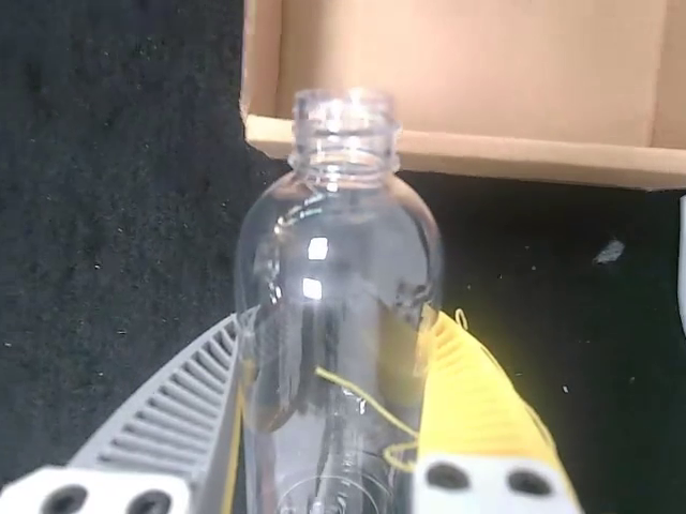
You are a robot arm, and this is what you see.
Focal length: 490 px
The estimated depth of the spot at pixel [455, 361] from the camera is 4.2 in.
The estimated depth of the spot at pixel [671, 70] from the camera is 7.3 in.
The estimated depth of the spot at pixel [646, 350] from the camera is 7.9 in.
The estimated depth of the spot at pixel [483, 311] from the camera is 7.9 in.
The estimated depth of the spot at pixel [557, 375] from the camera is 8.0 in.
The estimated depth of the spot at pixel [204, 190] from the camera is 8.0 in.
